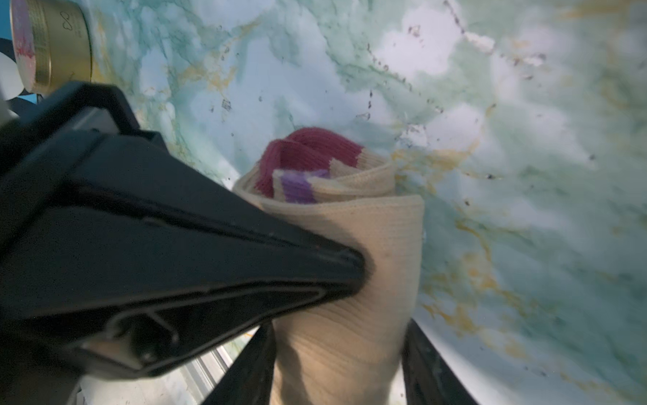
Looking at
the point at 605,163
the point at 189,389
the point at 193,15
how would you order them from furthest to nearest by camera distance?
the point at 189,389, the point at 193,15, the point at 605,163

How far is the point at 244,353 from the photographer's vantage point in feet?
0.244

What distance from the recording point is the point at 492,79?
7.9cm

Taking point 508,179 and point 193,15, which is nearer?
point 508,179

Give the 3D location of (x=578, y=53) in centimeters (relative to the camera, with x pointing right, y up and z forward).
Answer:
(7.5, 4.1, 6.6)

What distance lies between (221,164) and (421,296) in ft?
0.476

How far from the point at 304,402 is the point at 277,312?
0.032 m

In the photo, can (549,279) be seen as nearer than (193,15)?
Yes

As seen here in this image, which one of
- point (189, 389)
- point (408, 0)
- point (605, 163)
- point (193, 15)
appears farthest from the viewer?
point (189, 389)

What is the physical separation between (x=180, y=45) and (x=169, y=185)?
0.164m

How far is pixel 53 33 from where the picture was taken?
0.253 m

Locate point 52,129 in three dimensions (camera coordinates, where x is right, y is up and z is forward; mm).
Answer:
(-80, 20, 76)

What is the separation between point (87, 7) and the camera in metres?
0.261

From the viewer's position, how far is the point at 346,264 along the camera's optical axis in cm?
7.7

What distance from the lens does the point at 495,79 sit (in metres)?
0.078

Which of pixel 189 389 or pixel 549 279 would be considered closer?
pixel 549 279

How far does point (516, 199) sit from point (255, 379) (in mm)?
99

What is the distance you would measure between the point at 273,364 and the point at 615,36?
0.146 meters

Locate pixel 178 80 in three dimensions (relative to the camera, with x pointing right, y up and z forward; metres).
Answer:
(-0.109, 0.087, 0.186)

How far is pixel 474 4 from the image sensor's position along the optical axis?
3.09 inches

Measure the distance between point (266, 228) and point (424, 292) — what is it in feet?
0.242

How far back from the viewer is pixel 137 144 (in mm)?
70

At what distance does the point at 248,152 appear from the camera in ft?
0.503
